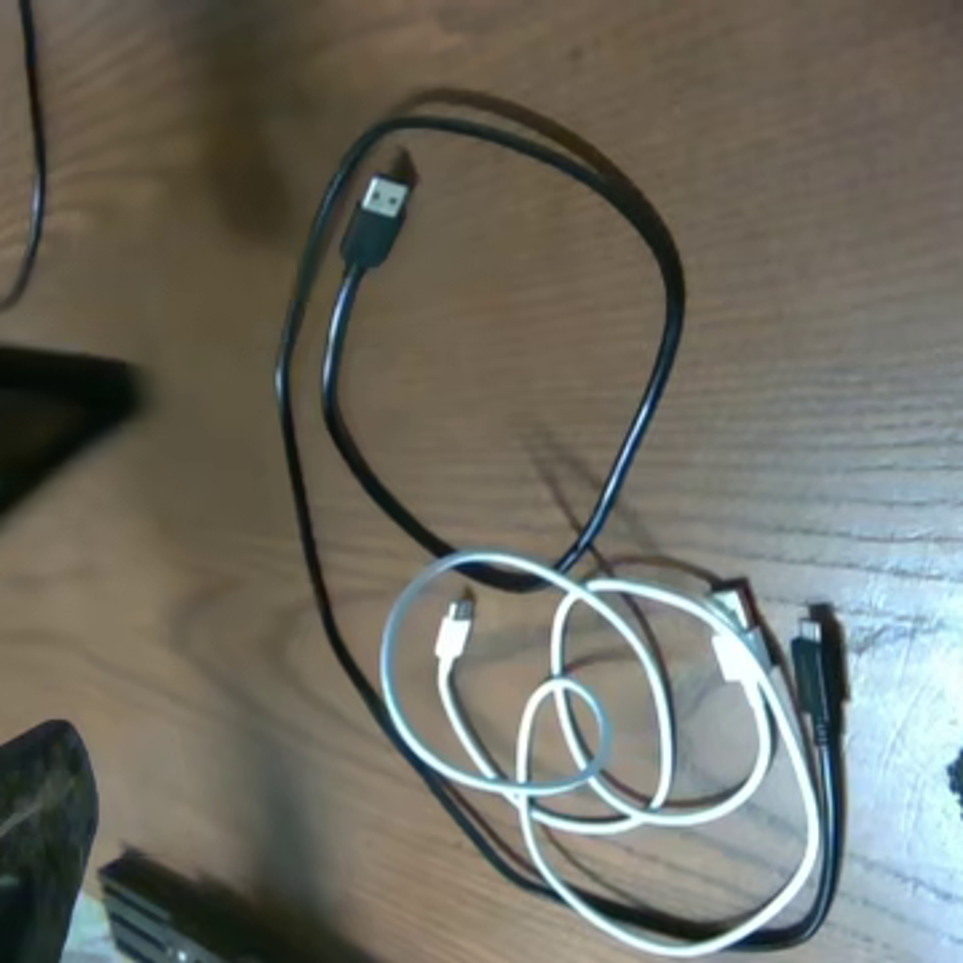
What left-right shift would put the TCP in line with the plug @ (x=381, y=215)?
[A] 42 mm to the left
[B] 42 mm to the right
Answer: [A]
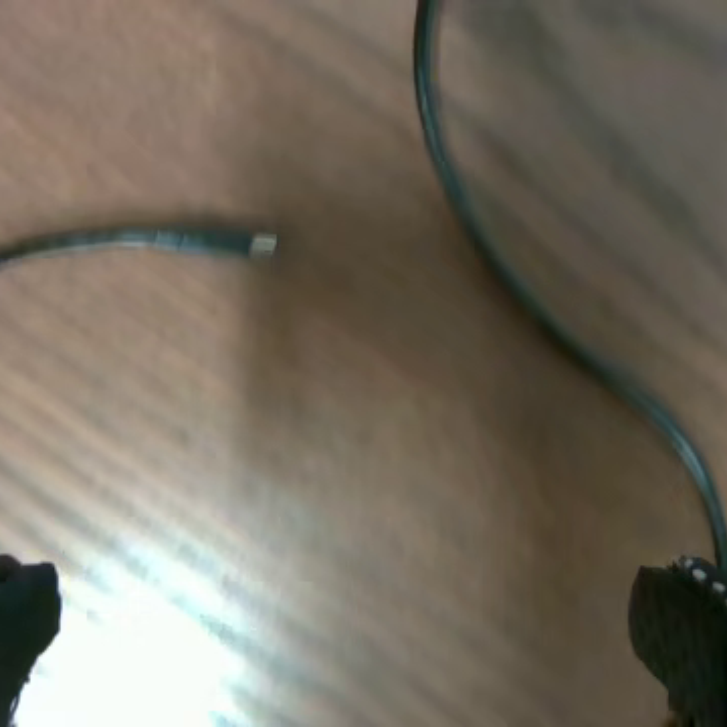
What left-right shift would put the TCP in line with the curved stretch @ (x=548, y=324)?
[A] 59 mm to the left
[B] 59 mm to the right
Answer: [B]
